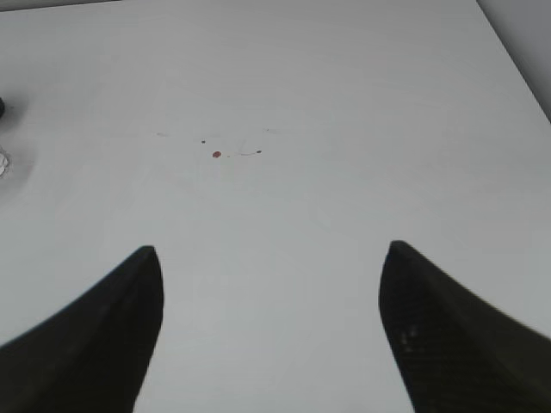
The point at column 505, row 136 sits 43.0 cm from the camera.
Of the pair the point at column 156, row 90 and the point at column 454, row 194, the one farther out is the point at column 156, row 90.
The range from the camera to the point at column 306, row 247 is 36.9 cm.
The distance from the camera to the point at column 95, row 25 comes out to 60.3 cm.
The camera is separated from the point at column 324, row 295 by 34.3 cm.
